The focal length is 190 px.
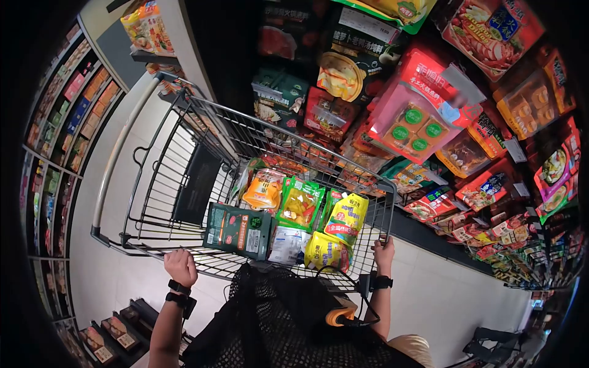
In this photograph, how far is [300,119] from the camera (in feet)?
2.527

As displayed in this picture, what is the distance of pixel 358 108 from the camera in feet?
1.867

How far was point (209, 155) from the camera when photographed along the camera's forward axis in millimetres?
593

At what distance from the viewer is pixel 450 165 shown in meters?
0.458

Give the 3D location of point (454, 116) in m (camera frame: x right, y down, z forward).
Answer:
(0.325, -0.160, 0.296)

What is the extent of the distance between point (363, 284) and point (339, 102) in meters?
0.563

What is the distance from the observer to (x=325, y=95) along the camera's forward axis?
55.9 cm

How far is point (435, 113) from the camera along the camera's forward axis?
1.043 feet

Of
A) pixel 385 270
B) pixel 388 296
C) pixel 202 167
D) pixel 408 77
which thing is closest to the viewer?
pixel 408 77

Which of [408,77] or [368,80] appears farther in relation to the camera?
[368,80]

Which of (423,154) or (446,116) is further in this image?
(423,154)

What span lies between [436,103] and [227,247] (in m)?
0.772

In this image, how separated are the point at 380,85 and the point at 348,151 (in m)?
0.271

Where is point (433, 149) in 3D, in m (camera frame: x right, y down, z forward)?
(0.317, -0.098, 0.387)

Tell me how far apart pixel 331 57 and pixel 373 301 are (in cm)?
63.5

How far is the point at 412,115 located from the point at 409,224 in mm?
1106

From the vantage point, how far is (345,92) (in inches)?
17.70

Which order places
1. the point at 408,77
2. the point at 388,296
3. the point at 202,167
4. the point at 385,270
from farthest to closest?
the point at 202,167
the point at 385,270
the point at 388,296
the point at 408,77

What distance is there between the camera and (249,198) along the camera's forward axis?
2.361 ft

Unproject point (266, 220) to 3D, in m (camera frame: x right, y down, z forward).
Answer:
(-0.153, 0.122, 0.702)

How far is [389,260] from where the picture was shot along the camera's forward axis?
468 mm

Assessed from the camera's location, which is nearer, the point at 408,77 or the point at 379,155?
the point at 408,77

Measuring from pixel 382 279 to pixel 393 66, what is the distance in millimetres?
551
